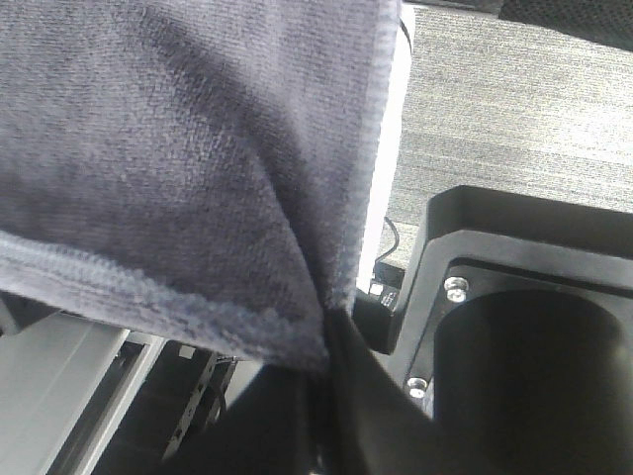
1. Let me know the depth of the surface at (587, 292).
I'd estimate 0.17m.
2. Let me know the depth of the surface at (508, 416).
I'd estimate 0.15m.
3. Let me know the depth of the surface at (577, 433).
I'd estimate 0.15m.
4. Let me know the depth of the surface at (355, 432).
I'd estimate 0.07m.
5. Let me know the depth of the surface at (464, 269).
I'd estimate 0.18m.
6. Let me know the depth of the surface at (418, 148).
I'd estimate 0.97m.
